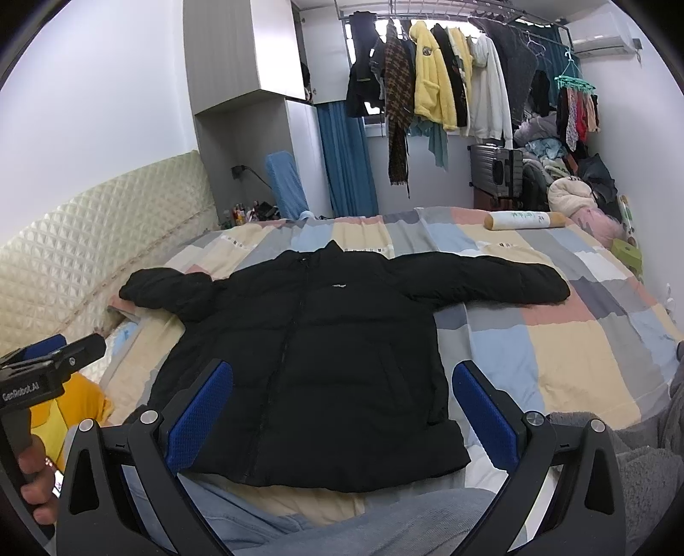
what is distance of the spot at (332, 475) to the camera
25.4 cm.
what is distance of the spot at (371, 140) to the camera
216.0 cm.
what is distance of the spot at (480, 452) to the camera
27.5 cm.
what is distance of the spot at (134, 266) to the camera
84.9 cm.
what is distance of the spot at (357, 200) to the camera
238.9 cm.
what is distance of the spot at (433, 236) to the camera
88.2 cm.
